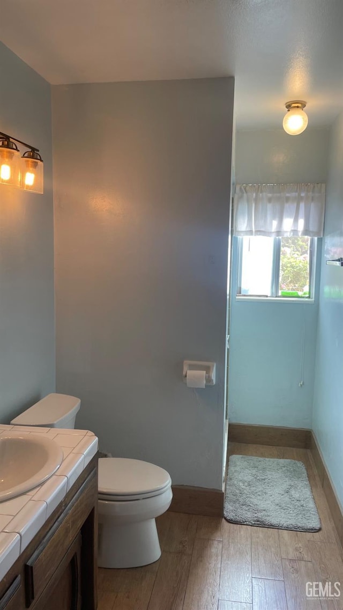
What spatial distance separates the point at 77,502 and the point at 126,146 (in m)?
1.79

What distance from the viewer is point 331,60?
6.64ft

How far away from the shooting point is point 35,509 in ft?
4.00

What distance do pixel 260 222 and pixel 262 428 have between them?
159cm

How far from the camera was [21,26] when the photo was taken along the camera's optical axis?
1.78m

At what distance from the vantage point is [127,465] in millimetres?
2201

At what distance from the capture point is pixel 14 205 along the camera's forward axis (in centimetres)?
205

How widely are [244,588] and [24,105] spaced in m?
2.51

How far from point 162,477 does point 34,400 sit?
798mm

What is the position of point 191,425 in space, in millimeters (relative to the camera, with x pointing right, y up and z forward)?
(116, -695, 2523)

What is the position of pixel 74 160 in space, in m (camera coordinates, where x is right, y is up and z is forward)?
(-0.55, 0.81, 2.46)

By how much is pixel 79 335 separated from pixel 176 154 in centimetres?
116

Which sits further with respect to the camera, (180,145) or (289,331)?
(289,331)

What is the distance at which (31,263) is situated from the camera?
2.27 metres

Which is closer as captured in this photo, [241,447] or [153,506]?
[153,506]

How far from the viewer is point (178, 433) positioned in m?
2.54

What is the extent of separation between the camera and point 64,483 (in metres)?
1.38

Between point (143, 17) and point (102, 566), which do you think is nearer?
point (143, 17)

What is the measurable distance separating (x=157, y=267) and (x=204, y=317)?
386 millimetres

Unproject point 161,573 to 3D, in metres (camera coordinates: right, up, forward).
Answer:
(-0.05, -1.27, 2.07)

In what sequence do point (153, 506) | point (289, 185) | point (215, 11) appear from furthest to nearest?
point (289, 185), point (153, 506), point (215, 11)

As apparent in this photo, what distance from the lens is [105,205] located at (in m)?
2.46

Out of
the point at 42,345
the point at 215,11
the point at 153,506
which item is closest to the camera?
the point at 215,11
